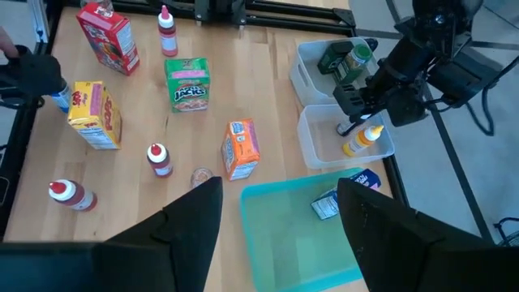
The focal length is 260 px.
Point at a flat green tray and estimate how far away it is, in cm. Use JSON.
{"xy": [276, 235], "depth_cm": 49.4}
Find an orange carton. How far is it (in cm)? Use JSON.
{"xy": [241, 149], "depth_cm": 41.0}
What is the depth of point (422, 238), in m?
0.060
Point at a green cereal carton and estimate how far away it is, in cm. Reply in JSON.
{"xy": [188, 83], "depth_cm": 46.2}
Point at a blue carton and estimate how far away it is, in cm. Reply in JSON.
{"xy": [328, 204], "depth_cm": 46.2}
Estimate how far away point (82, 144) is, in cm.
48.2
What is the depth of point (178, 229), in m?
0.064
